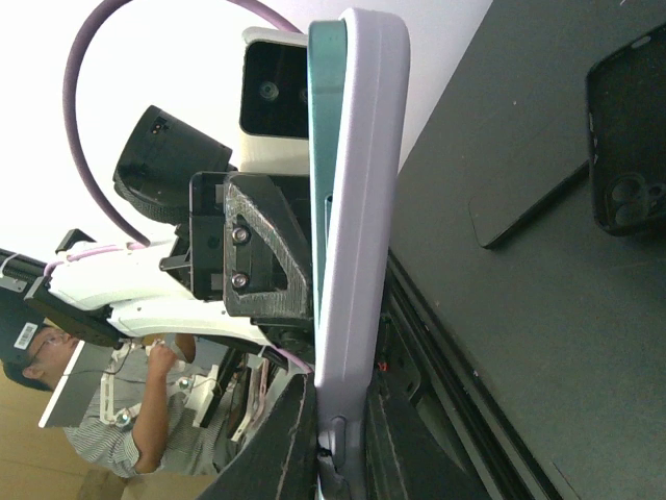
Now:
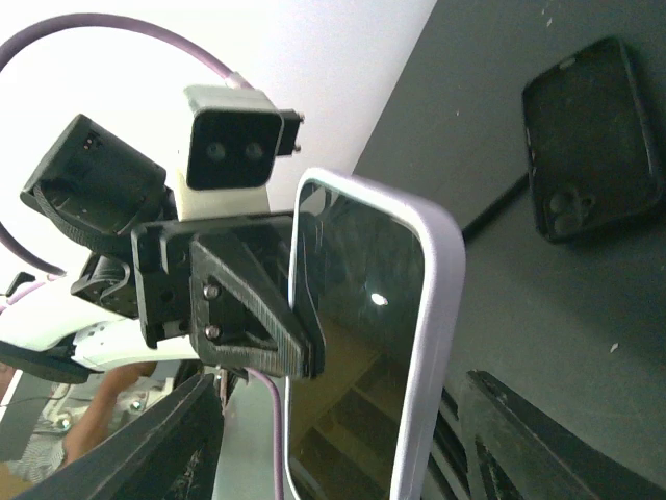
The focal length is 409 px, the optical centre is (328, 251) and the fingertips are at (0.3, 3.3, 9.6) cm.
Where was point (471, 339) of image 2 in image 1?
[516, 336]
